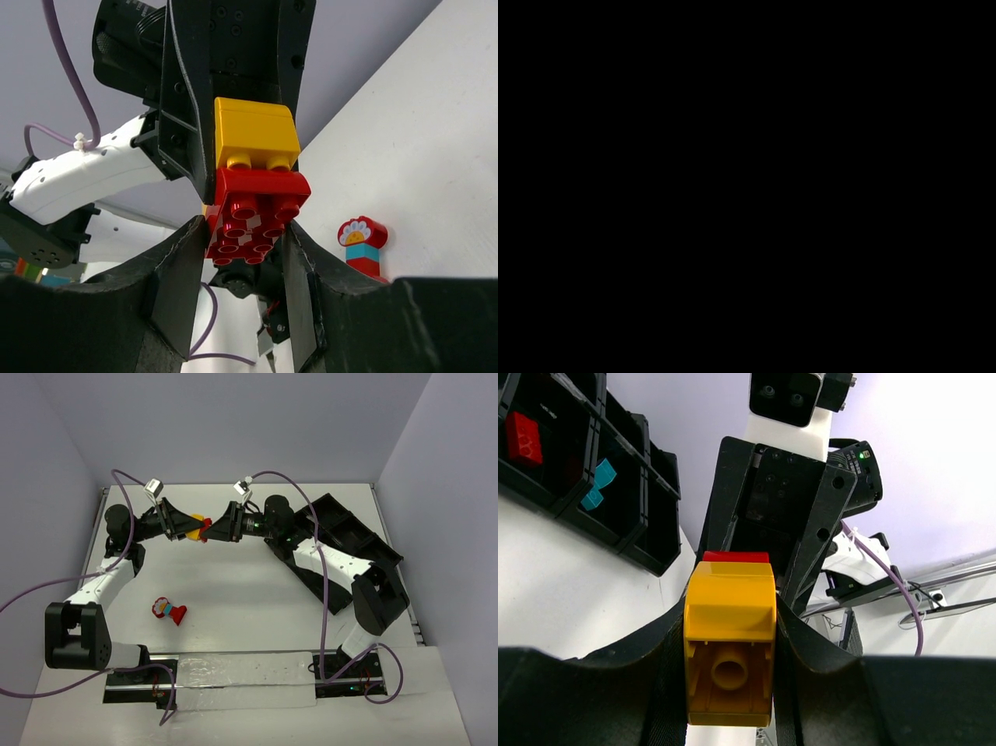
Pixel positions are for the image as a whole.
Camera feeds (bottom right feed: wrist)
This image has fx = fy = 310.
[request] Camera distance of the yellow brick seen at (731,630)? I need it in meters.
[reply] The yellow brick seen at (731,630) sits about 0.103 m away.
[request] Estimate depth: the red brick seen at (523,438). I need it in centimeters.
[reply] It's 40.3 cm away.
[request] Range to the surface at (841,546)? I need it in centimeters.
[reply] 41.7 cm or so.
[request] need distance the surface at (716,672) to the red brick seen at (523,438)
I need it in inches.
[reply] Best guess: 17.9 in.
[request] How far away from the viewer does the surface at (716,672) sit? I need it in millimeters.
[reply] The depth is 107 mm.
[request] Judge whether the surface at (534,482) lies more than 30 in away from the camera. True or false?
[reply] false
